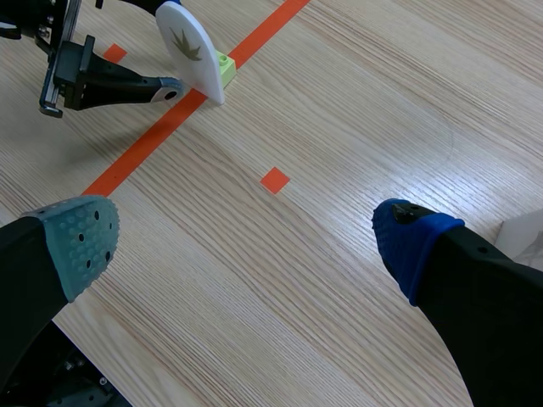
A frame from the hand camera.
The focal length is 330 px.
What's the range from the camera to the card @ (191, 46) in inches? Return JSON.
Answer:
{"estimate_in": 10.5}
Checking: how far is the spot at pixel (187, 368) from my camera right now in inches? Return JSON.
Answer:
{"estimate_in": 10.2}
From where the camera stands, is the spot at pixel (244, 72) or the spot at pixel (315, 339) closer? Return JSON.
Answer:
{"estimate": "spot at pixel (315, 339)"}
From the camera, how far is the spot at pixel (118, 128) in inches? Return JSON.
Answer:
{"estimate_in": 12.5}
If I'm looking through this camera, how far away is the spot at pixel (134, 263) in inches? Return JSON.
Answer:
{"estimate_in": 11.1}
